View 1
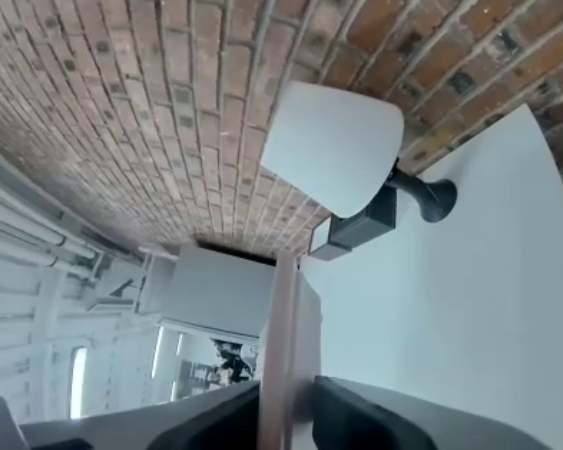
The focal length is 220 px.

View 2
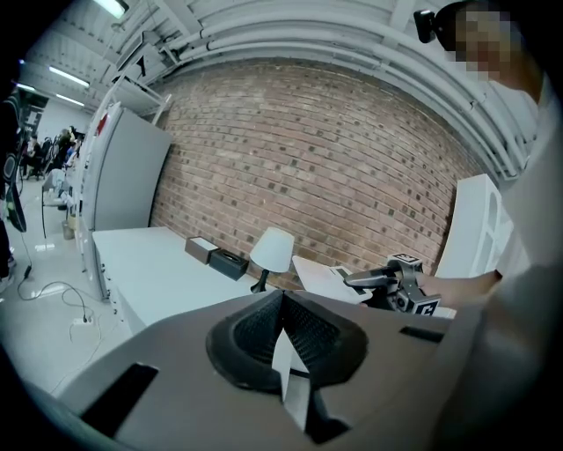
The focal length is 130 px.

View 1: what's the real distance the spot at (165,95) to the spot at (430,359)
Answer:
Best guess: 78.2 cm.
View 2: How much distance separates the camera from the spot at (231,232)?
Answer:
83.4 cm.
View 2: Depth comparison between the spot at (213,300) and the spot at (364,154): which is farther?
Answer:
Farther: the spot at (364,154)
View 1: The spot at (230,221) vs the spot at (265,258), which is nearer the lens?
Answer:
Looks like the spot at (230,221).
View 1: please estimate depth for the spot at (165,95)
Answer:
Around 45.8 cm.
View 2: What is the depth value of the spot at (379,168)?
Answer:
Roughly 67.5 cm.
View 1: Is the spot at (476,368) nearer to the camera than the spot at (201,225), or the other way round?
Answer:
Closer: the spot at (476,368)
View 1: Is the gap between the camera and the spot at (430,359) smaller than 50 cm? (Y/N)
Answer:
Y
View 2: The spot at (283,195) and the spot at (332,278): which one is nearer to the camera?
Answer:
The closer one is the spot at (332,278).
